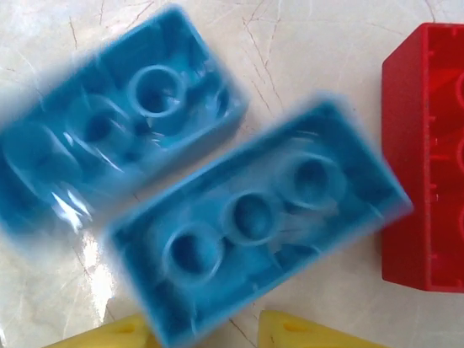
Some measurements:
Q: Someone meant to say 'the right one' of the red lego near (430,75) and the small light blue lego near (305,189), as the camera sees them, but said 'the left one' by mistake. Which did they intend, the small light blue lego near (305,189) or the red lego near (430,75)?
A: The red lego
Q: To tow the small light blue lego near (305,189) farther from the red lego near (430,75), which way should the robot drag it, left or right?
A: Left
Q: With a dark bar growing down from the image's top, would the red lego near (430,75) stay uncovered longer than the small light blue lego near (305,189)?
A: No
